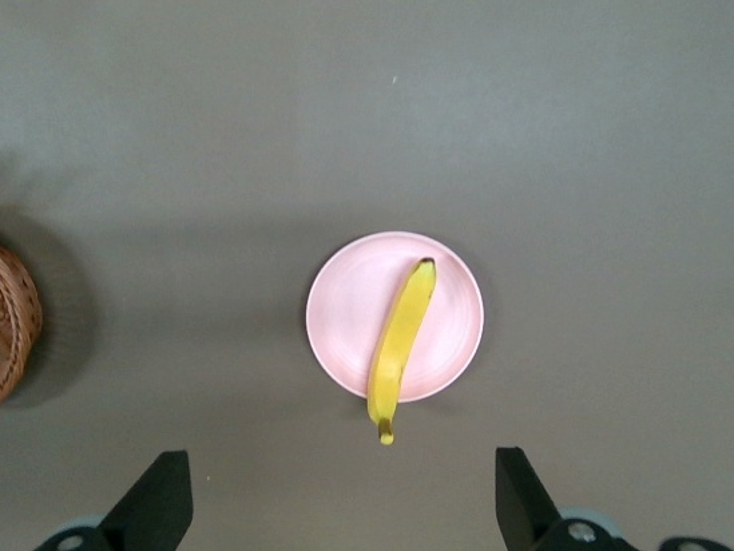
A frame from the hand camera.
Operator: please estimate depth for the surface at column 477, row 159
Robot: 559 millimetres.
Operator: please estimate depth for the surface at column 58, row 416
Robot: 644 millimetres.
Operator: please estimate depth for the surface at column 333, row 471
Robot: 646 millimetres.
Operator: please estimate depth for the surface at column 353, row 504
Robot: 655 millimetres.
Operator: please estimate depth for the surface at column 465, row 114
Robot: 549 millimetres.
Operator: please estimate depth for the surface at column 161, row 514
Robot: 130 millimetres.
